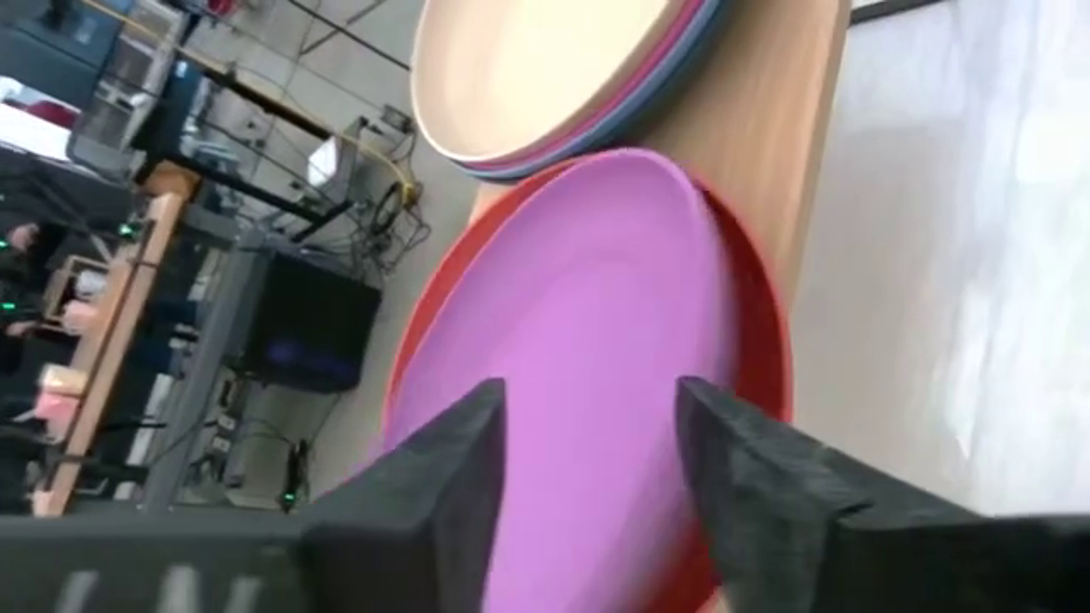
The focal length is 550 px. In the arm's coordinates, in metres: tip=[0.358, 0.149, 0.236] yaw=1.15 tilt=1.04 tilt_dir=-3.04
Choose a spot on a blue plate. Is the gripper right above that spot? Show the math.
Blue plate: at (603, 133)
Where the gripper would land: (892, 523)
Error right in the picture ≈ -0.029 m
Error up in the picture ≈ 0.135 m
Picture right, in the arm's axes = (cos(yaw), sin(yaw)) = (cos(1.15), sin(1.15)) = (0.408, 0.913)
Picture up, in the arm's axes = (-sin(yaw), cos(yaw)) = (-0.913, 0.408)
Move = error right × picture right + error up × picture up = -0.029 × (0.408, 0.913) + 0.135 × (-0.913, 0.408) = (-0.135, 0.029) m
Target = tip + move = (0.358, 0.149) + (-0.135, 0.029) = (0.223, 0.178) m
Length of the move = √((-0.135)² + 0.029²) = 0.138 m
Lined up (within 0.02 m)? 0.138 ≥ 0.02, so no
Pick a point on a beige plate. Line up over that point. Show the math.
Beige plate: at (523, 62)
Where the gripper would land: (892, 523)
Error right in the picture ≈ -0.079 m
Error up in the picture ≈ 0.226 m
Picture right, in the arm's axes = (cos(yaw), sin(yaw)) = (cos(1.15), sin(1.15)) = (0.408, 0.913)
Picture up, in the arm's axes = (-sin(yaw), cos(yaw)) = (-0.913, 0.408)
Move = error right × picture right + error up × picture up = -0.079 × (0.408, 0.913) + 0.226 × (-0.913, 0.408) = (-0.239, 0.020) m
Target = tip + move = (0.358, 0.149) + (-0.239, 0.020) = (0.119, 0.169) m
Length of the move = √((-0.239)² + 0.020²) = 0.240 m
Already lined up (within 0.02 m)? 0.240 ≥ 0.02, so no
